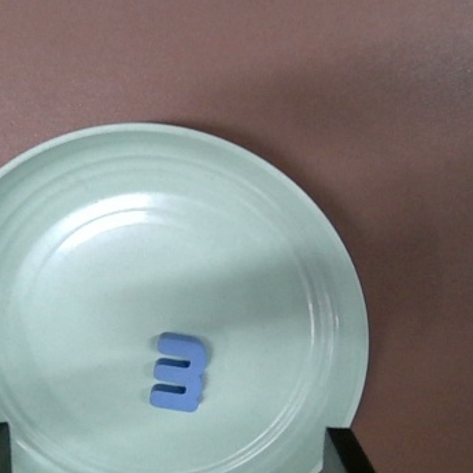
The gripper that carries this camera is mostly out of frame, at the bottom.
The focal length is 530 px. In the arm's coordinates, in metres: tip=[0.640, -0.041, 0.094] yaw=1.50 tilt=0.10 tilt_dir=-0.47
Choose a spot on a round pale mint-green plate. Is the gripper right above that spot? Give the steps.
Round pale mint-green plate: pixel (122, 233)
Spot straight below the gripper: (187, 347)
Gap right in the picture ≈ -0.030 m
Gap up in the picture ≈ 0.055 m
Picture right, in the arm's axes = (cos(yaw), sin(yaw)) = (cos(1.50), sin(1.50)) = (0.071, 0.997)
Picture up, in the arm's axes = (-sin(yaw), cos(yaw)) = (-0.997, 0.071)
Move = gap right × picture right + gap up × picture up = -0.030 × (0.071, 0.997) + 0.055 × (-0.997, 0.071) = (-0.057, -0.026) m
Target = tip + move = (0.640, -0.041) + (-0.057, -0.026) = (0.583, -0.067) m
Length of the move = √((-0.057)² + (-0.026)²) = 0.063 m
Lined up (within 0.02 m)? 0.063 ≥ 0.02, so no
